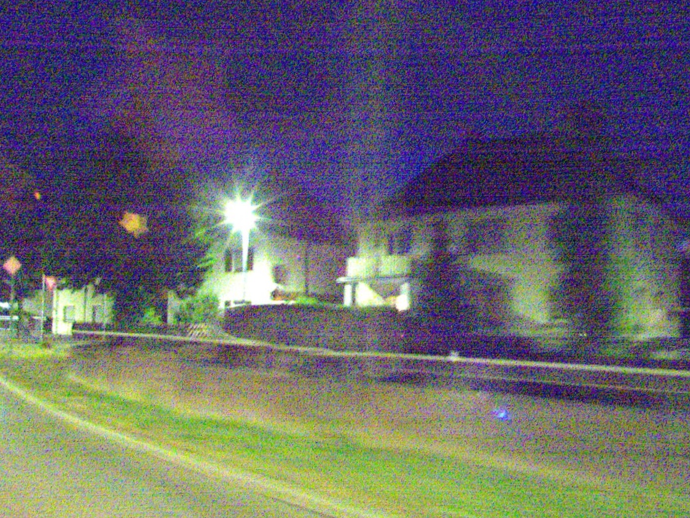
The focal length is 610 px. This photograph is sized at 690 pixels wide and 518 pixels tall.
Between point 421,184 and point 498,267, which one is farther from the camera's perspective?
point 421,184

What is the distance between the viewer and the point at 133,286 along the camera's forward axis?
64.4ft

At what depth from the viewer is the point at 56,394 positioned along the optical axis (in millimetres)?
10793

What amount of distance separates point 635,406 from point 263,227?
25693 millimetres

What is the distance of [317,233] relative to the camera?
37.7 m

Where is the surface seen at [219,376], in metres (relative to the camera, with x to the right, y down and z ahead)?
(-1.61, 1.46, 7.80)

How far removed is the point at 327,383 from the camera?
674cm

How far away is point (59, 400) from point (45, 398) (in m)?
0.37

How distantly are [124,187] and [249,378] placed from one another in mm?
14149

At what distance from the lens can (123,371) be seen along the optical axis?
968 centimetres

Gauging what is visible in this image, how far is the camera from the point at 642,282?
13.5m

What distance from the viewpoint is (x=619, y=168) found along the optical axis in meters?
13.1

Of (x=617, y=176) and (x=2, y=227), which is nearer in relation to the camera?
(x=617, y=176)

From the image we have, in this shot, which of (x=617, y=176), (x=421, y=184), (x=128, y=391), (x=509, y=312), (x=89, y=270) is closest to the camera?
(x=128, y=391)

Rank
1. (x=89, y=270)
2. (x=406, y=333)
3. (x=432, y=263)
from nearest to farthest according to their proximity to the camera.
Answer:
(x=406, y=333) < (x=89, y=270) < (x=432, y=263)

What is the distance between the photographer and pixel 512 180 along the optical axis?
26.5m

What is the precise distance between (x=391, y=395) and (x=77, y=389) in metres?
6.67

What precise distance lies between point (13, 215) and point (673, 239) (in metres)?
34.7

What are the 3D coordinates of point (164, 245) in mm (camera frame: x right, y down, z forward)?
(-5864, -411, 20114)

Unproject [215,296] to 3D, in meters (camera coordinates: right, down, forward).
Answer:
(-7.59, 2.19, 36.30)

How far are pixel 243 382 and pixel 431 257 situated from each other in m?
17.4

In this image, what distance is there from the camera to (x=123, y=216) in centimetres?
1920

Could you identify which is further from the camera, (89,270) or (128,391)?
(89,270)
